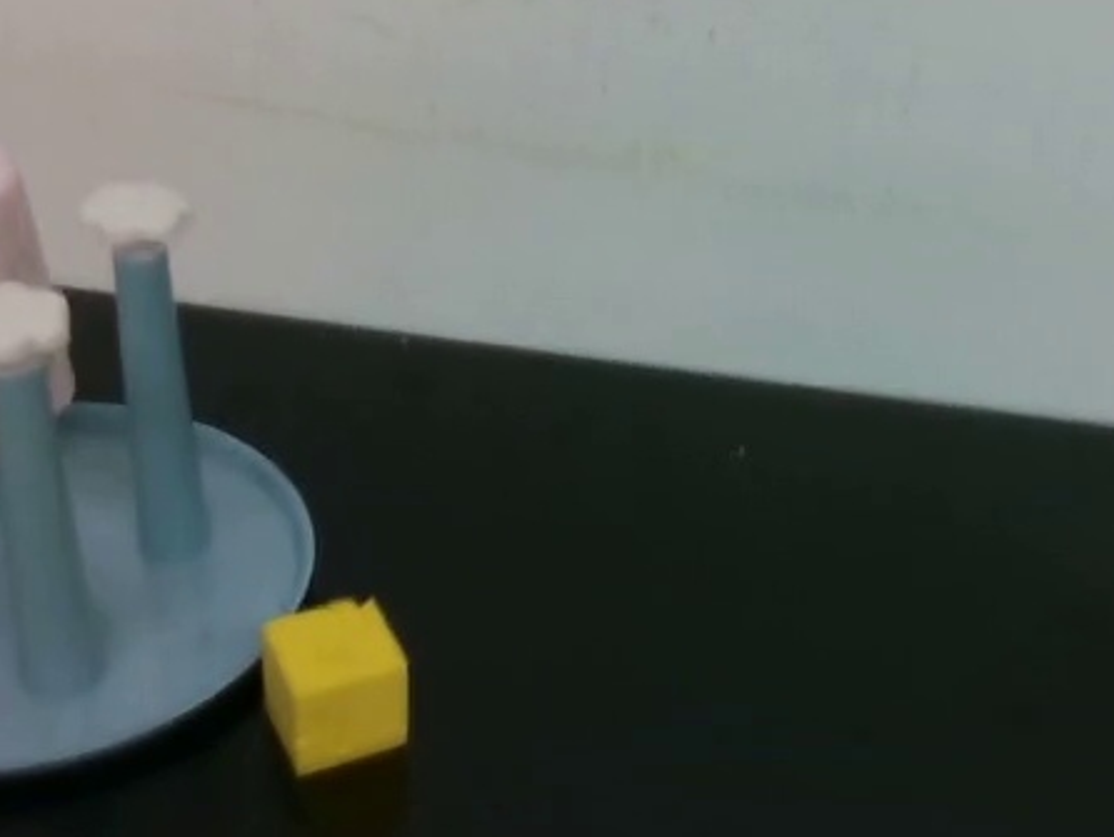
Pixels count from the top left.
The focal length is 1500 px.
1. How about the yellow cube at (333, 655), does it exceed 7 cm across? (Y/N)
N.
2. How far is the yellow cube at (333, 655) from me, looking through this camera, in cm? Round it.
35 cm.
